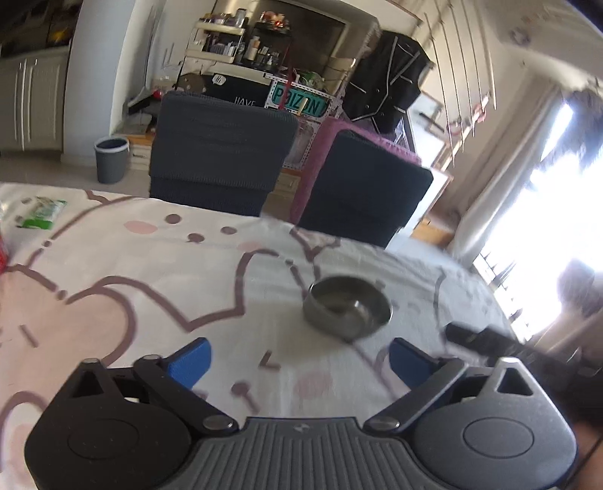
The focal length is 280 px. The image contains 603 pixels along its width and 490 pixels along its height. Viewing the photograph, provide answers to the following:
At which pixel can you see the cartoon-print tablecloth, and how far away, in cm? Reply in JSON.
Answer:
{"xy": [132, 286], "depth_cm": 28.9}

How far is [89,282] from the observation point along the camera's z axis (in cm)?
26.4

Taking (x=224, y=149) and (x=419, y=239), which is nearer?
(x=224, y=149)

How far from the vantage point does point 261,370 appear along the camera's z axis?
28.5cm

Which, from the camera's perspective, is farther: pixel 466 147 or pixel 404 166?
pixel 466 147

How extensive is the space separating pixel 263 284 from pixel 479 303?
518 mm

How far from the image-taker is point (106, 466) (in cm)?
3.8

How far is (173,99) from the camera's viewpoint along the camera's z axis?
0.559m

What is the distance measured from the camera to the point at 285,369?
296 mm

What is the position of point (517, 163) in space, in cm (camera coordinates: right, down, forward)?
(209.1, -107.6, 194.7)

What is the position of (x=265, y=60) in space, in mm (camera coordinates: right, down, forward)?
(-224, -1371, 1405)

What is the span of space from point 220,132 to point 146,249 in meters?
0.480

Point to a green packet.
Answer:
(42,213)

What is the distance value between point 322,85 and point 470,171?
193.6 centimetres

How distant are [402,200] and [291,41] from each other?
153.5 centimetres

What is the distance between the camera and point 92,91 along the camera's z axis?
1.171 m

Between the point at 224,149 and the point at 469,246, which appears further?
the point at 469,246

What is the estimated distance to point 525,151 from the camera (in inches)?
73.03

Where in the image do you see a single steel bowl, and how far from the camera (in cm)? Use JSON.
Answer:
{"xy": [346, 305], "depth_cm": 38.3}

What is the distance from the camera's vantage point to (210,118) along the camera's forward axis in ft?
2.048
